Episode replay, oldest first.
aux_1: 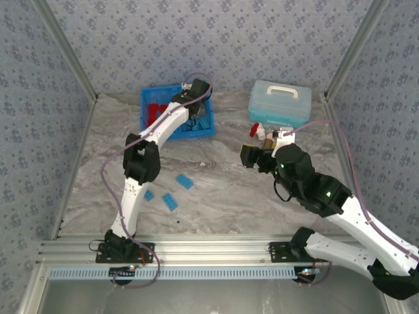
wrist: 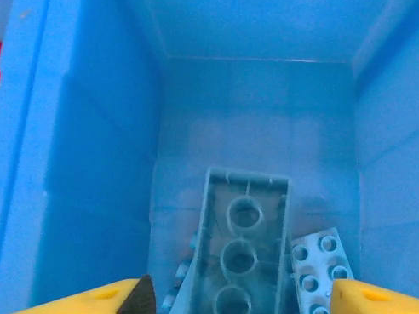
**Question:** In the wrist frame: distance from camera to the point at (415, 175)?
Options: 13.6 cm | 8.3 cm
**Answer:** 13.6 cm

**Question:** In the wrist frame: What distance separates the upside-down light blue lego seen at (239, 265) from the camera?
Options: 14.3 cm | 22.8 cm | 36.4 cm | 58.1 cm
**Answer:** 14.3 cm

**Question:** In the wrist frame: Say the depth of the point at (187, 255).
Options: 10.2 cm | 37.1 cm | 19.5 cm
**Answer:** 19.5 cm

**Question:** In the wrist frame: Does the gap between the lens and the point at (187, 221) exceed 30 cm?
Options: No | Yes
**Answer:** No

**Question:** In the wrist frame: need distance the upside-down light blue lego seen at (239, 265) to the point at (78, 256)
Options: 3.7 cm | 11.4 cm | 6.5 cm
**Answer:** 6.5 cm

